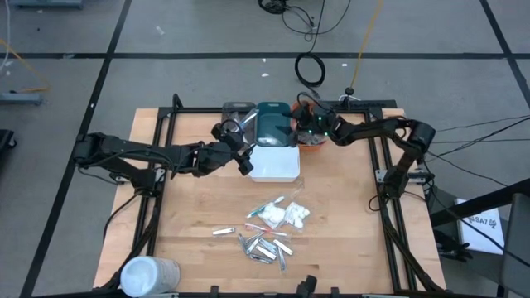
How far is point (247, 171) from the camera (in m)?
0.80
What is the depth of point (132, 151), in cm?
68.1
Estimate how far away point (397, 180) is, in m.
0.88
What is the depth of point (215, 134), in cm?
83.2
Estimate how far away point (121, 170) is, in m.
0.80
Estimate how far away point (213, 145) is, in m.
0.70
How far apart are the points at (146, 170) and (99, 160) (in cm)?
23.5
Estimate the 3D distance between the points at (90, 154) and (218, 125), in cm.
34.7
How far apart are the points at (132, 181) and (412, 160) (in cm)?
88.4
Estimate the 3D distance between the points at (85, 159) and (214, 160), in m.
0.33
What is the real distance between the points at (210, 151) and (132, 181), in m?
0.38
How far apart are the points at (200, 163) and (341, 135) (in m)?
0.46
